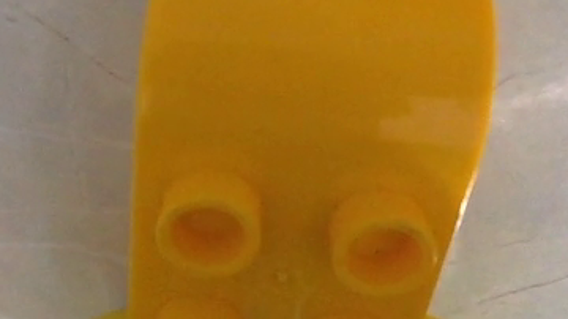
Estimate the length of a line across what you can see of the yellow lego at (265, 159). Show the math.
Real size ~ 3.1 cm
Opposite edges: (136, 142), (469, 186)
Size in the image = sqrt((469 - 136)**2 + (186 - 142)**2) = 336 px
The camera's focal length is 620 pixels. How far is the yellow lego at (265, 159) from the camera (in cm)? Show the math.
Distance = focal length * real size / size in the image = 620 * 3.1 / 336 = 5.7 cm
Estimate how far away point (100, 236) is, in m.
0.085
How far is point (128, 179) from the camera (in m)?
0.081
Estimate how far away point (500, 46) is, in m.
0.073
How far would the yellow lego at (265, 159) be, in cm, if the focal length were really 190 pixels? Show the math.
Distance = focal length * real size / size in the image = 190 * 3.1 / 336 = 1.8 cm
